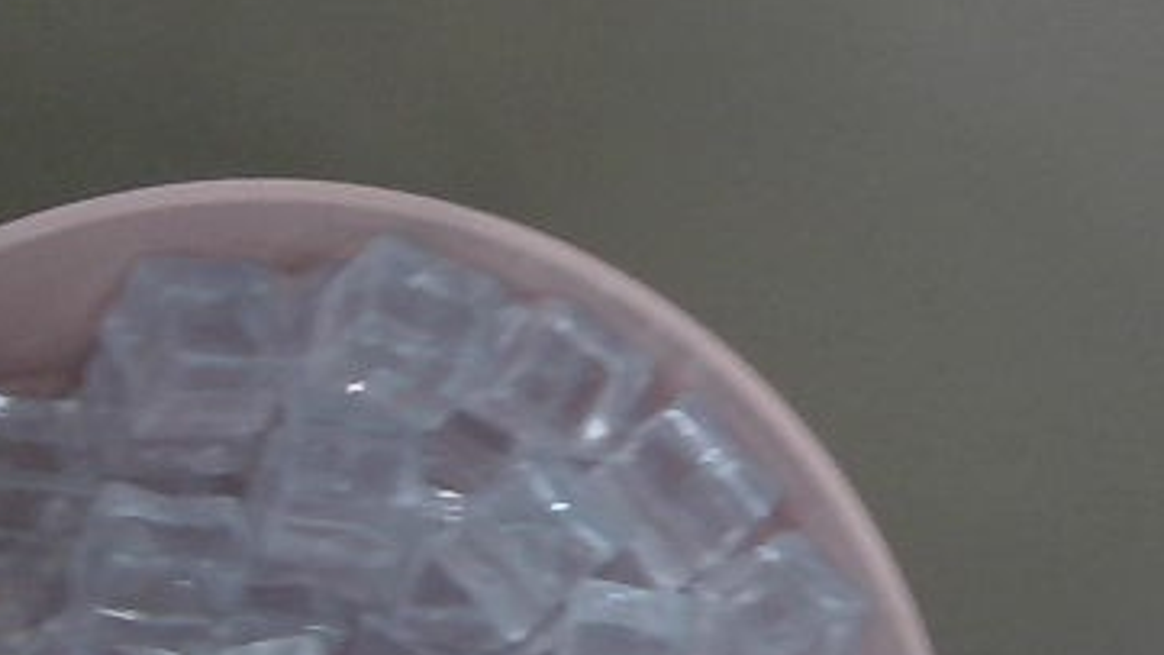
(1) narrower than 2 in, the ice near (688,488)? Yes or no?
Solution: yes
